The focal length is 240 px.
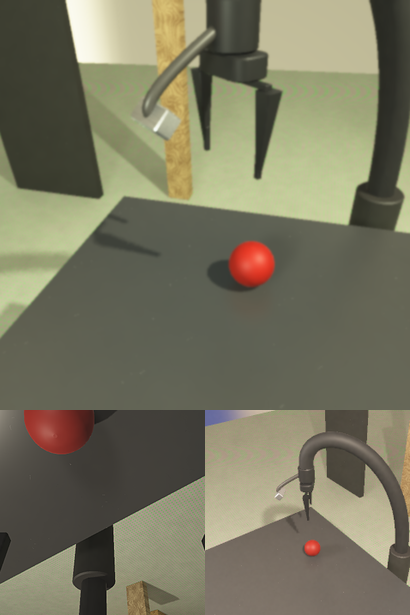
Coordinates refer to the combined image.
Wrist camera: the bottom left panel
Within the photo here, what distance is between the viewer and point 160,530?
5.049 ft

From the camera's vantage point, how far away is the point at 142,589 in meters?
1.962

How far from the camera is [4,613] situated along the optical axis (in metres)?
2.526

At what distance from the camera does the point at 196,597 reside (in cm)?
225.4

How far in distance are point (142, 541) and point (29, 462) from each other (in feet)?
4.572

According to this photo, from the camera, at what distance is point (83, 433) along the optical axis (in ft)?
0.716

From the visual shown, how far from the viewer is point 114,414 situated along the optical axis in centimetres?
26.3

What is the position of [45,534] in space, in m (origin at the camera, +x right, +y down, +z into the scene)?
(-0.099, 0.038, 0.414)

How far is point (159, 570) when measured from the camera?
74.74 inches

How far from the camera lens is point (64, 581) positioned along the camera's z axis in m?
2.030

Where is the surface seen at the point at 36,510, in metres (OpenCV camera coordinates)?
(-0.102, -0.003, 0.371)

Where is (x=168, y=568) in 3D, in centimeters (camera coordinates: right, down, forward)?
(52.5, 43.9, 187.3)

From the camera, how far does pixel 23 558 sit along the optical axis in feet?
1.530

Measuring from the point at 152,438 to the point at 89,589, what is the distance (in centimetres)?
30.8
